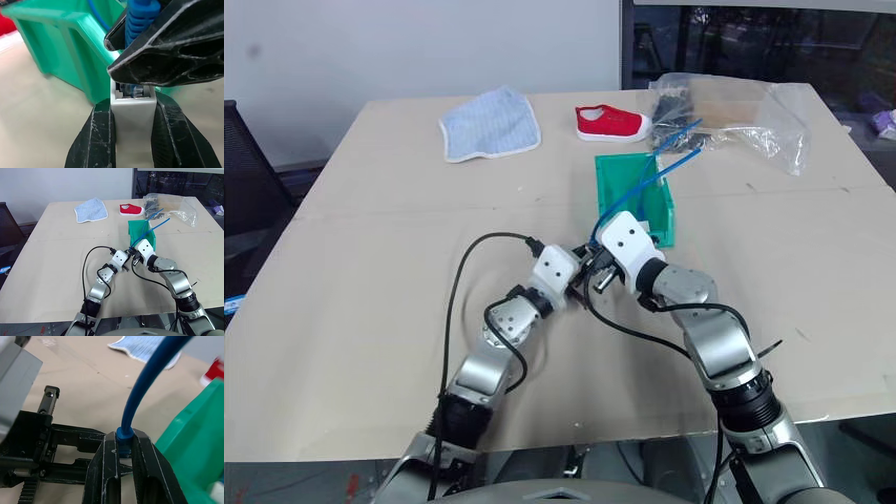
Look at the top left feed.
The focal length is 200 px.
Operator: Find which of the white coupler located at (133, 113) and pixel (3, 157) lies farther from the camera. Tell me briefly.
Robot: I'd go with pixel (3, 157).
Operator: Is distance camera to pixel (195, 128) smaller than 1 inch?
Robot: No
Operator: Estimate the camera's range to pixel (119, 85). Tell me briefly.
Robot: Roughly 3.3 inches.
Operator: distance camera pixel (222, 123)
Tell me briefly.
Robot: I'd estimate 4.8 inches.
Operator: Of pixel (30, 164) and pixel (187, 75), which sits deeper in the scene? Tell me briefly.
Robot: Pixel (30, 164) is further away.
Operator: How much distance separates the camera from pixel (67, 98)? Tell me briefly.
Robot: The depth is 7.7 inches.
